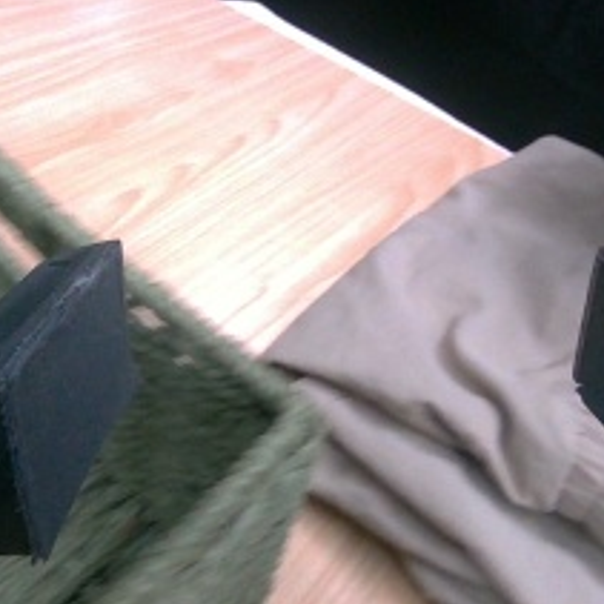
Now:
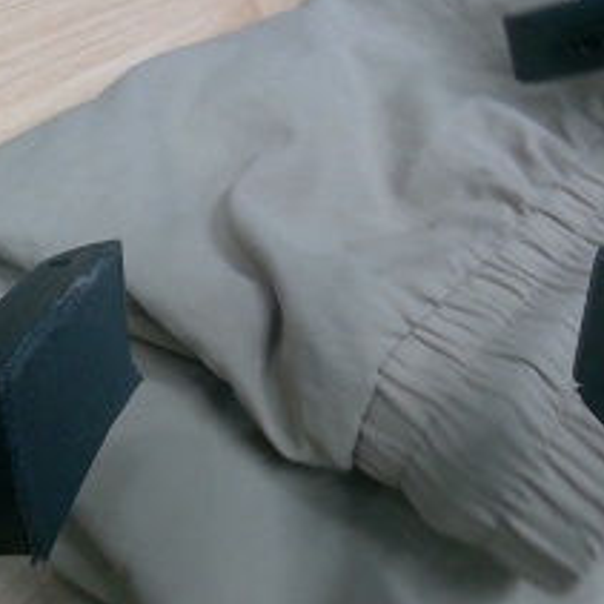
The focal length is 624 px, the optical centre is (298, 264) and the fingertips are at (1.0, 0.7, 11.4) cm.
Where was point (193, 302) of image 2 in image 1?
[466, 414]
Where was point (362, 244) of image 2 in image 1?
[529, 372]
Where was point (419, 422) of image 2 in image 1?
[601, 483]
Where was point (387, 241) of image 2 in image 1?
[542, 370]
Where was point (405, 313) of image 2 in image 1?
[577, 420]
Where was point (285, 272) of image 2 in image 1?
[509, 394]
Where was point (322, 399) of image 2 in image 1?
[542, 469]
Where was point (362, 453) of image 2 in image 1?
[563, 501]
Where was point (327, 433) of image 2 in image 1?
[545, 489]
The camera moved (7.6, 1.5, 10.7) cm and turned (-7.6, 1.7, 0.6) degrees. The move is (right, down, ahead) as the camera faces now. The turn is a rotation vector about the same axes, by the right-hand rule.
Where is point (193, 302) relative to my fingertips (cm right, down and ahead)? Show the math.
Match in image 1: (466, 414)
Lens distortion: small
With the camera's turn undone = (466, 414) rotated by (7.6, -1.7, -0.6) degrees = (444, 326)
Shift in x = 444 − 193 = 251 px
Pixels from centre = 444 − 298 = 146 px
Depth = (focal length × move right − pixels from centre × move ahead) / shift = (624 × 7.6 − 146 × 10.7) / 251 = (4742.4 − 1562.2) / 251 = 3180.2 / 251 = 12.7 cm
Right of the camera = (x − centre x) × depth / focal length = (193 − 298) × 12.7 / 624 = -2.1 cm
Down from the camera = (y − centre y) × depth / focal length = (302 − 264) × 12.7 / 624 = 0.8 cm
From the fingertips = (right, down, depth) − fingertips = (-2.1, 0.8, 12.7) − (1.0, 0.7, 11.4) = (-3.1, 0.1, 1.3) cm
Would closing now pinch that exact spot? maybe
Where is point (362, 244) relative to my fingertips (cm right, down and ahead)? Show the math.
Match in image 1: (529, 372)
Lens distortion: small
With the camera's turn undone = (529, 372) rotated by (7.6, -1.7, -0.6) degrees = (506, 285)
Shift in x = 506 − 362 = 144 px
Pixels from centre = 506 − 298 = 208 px
Depth = (focal length × move right − pixels from centre × move ahead) / shift = (624 × 7.6 − 208 × 10.7) / 144 = (4742.4 − 2225.6) / 144 = 2516.8 / 144 = 17.5 cm
Right of the camera = (x − centre x) × depth / focal length = (362 − 298) × 17.5 / 624 = 1.8 cm
Down from the camera = (y − centre y) × depth / focal length = (244 − 264) × 17.5 / 624 = -0.6 cm
From the fingertips = (right, down, depth) − fingertips = (1.8, -0.6, 17.5) − (1.0, 0.7, 11.4) = (0.8, -1.3, 6.1) cm
Would closing now pinch that exact spot? no
